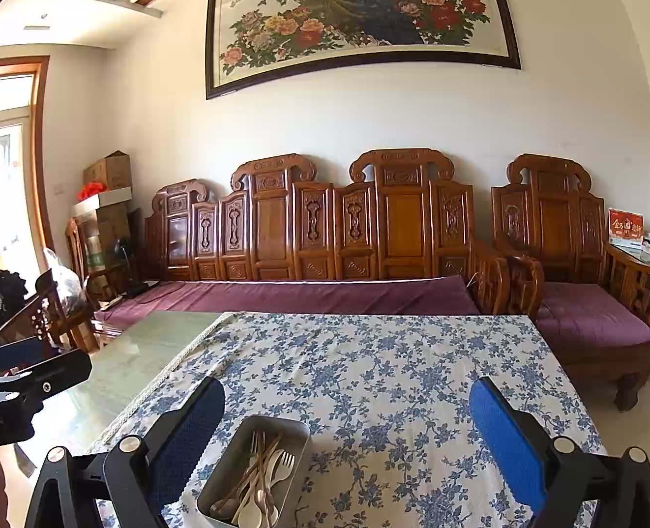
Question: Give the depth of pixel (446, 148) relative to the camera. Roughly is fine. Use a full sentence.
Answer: The distance between the lens and pixel (446, 148) is 137 centimeters.

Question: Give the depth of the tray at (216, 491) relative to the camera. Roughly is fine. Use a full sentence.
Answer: The distance between the lens and the tray at (216, 491) is 33 centimeters.

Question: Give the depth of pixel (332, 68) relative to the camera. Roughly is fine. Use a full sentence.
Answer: The distance between the lens and pixel (332, 68) is 141 centimeters.

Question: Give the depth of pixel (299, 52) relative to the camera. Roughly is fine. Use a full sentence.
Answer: The distance between the lens and pixel (299, 52) is 141 centimeters.

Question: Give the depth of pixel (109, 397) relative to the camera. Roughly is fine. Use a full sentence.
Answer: The distance between the lens and pixel (109, 397) is 57 centimeters.

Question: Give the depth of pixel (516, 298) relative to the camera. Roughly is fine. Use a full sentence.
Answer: The distance between the lens and pixel (516, 298) is 96 centimeters.

